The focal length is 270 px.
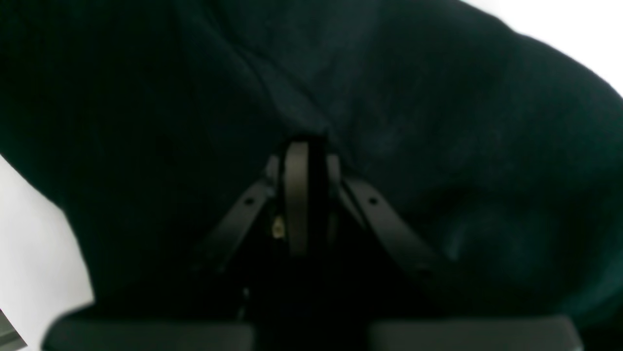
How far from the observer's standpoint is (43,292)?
16.7 cm

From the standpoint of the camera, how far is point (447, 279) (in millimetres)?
55

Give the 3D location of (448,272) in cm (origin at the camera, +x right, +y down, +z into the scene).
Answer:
(2.9, 2.1, 5.7)

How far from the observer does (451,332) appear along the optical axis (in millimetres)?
38

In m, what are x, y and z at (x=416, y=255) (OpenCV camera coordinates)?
(0.024, 0.018, 0.061)

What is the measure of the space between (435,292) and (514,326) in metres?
0.01

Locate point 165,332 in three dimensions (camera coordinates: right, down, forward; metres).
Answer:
(-0.022, 0.023, 0.039)

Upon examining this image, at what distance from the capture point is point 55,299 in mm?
167

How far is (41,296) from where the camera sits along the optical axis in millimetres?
167

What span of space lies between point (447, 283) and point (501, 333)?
0.01 metres

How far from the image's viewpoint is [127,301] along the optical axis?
0.05 m

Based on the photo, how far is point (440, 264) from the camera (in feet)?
0.19

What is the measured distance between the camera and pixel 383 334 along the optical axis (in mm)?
39

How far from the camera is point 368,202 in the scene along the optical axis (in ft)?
0.26
